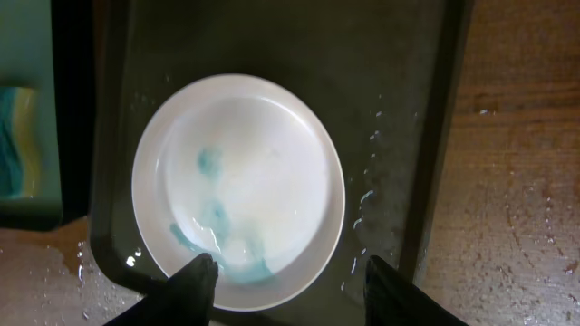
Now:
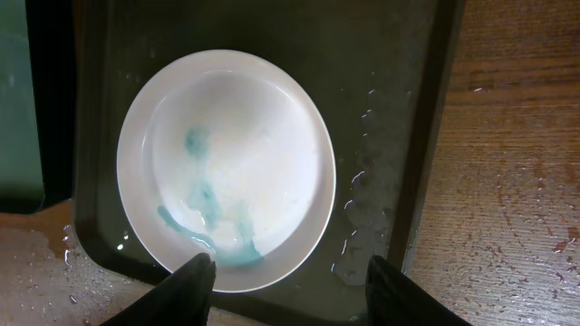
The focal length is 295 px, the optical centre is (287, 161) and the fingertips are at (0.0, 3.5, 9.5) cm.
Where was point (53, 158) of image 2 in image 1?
[71, 177]
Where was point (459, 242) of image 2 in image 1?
[468, 261]
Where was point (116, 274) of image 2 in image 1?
[128, 291]
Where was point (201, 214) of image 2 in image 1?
[213, 232]
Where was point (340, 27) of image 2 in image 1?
[347, 53]
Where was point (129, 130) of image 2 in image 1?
[144, 151]
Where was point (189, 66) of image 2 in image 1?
[203, 90]
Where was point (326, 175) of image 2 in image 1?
[336, 195]
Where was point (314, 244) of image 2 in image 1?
[325, 262]
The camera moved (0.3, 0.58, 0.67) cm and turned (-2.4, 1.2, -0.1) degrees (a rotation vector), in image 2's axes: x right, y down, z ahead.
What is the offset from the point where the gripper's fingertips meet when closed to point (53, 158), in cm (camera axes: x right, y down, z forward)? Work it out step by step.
In image 1: (71, 177)
Lens distortion: small
With the camera's turn undone = (71, 177) rotated by (2.4, -1.2, 0.1) degrees = (62, 164)
Disparity in x = 62 - 53 = 9 px, too small to triangulate
Estimated depth: about 25.9 cm
Right of the camera: about -20.9 cm
Down from the camera: about -0.3 cm
Offset = (right, down, depth) - fingertips = (-20.9, -0.3, 25.9) - (0.0, 3.5, 9.5) = (-20.9, -3.8, 16.4) cm
If I closed now, would that point be between the fingertips? no
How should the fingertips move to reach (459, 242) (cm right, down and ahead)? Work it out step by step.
In image 1: (468, 261)
Lens distortion: small
With the camera's turn undone = (468, 261) rotated by (2.4, -1.2, 0.1) degrees = (457, 247)
Disparity in y = 247 - 242 = 5 px, too small to triangulate
Estimated depth: about 20.0 cm
Right of the camera = (x - centre x) * depth / focal length = (459 - 287) * 20.0 / 295 = 11.7 cm
Down from the camera = (y - centre y) * depth / focal length = (242 - 161) * 20.0 / 295 = 5.5 cm
Offset = (right, down, depth) - fingertips = (11.7, 5.5, 20.0) - (0.0, 3.5, 9.5) = (11.7, 2.0, 10.5) cm
If I closed now, would that point be between the fingertips? no
